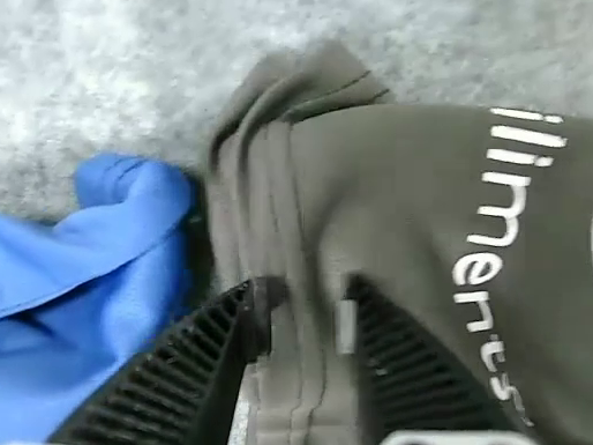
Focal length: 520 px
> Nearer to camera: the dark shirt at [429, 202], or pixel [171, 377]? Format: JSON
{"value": "pixel [171, 377]"}
